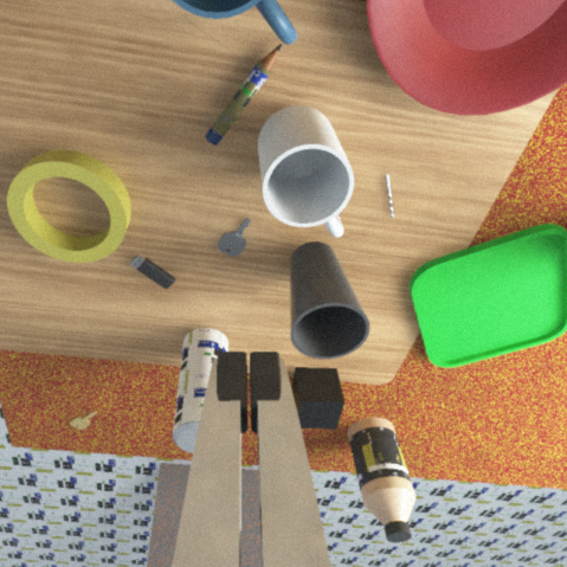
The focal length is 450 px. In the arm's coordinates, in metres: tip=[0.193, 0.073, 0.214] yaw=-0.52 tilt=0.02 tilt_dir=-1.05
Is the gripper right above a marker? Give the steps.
Marker: pixel (242, 97)
Spot straight below the gripper: (236, 52)
Error right in the image ≈ 0.002 m
Error up in the image ≈ -0.030 m
Image right, in the arm's axes = (cos(yaw), sin(yaw)) = (cos(-0.52), sin(-0.52)) = (0.868, -0.497)
Image up, in the arm's axes = (-sin(yaw), cos(yaw)) = (0.497, 0.868)
Move = error right * image right + error up * image up = 0.002 * (0.868, -0.497) + (-0.030) * (0.497, 0.868) = (-0.013, -0.027) m
Target = tip + move = (0.193, 0.073) + (-0.013, -0.027) = (0.180, 0.046) m
Length of the move = sqrt((-0.013)^2 + (-0.027)^2) = 0.030 m
Lined up (within 0.02 m)? 0.030 >= 0.02, so no
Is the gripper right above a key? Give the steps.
Key: pixel (233, 240)
Spot straight below the gripper: (236, 52)
Error right in the image ≈ -0.009 m
Error up in the image ≈ -0.170 m
Image right, in the arm's axes = (cos(yaw), sin(yaw)) = (cos(-0.52), sin(-0.52)) = (0.868, -0.497)
Image up, in the arm's axes = (-sin(yaw), cos(yaw)) = (0.497, 0.868)
Move = error right * image right + error up * image up = -0.009 * (0.868, -0.497) + (-0.170) * (0.497, 0.868) = (-0.092, -0.143) m
Target = tip + move = (0.193, 0.073) + (-0.092, -0.143) = (0.101, -0.070) m
Length of the move = sqrt((-0.092)^2 + (-0.143)^2) = 0.170 m
Lined up (within 0.02 m)? 0.170 >= 0.02, so no
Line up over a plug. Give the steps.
Plug: pixel (153, 271)
Spot straight below the gripper: (236, 52)
Error right in the image ≈ -0.093 m
Error up in the image ≈ -0.201 m
Image right, in the arm's axes = (cos(yaw), sin(yaw)) = (cos(-0.52), sin(-0.52)) = (0.868, -0.497)
Image up, in the arm's axes = (-sin(yaw), cos(yaw)) = (0.497, 0.868)
Move = error right * image right + error up * image up = -0.093 * (0.868, -0.497) + (-0.201) * (0.497, 0.868) = (-0.181, -0.128) m
Target = tip + move = (0.193, 0.073) + (-0.181, -0.128) = (0.012, -0.055) m
Length of the move = sqrt((-0.181)^2 + (-0.128)^2) = 0.222 m
Lined up before moving (within 0.02 m)? 0.222 >= 0.02, so no
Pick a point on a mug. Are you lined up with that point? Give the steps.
Mug: pixel (304, 173)
Spot straight below the gripper: (236, 52)
Error right in the image ≈ 0.057 m
Error up in the image ≈ -0.100 m
Image right, in the arm's axes = (cos(yaw), sin(yaw)) = (cos(-0.52), sin(-0.52)) = (0.868, -0.497)
Image up, in the arm's axes = (-sin(yaw), cos(yaw)) = (0.497, 0.868)
Move = error right * image right + error up * image up = 0.057 * (0.868, -0.497) + (-0.100) * (0.497, 0.868) = (0.000, -0.115) m
Target = tip + move = (0.193, 0.073) + (0.000, -0.115) = (0.193, -0.042) m
Length of the move = sqrt(0.000^2 + (-0.115)^2) = 0.115 m
Lined up (within 0.02 m)? 0.115 >= 0.02, so no
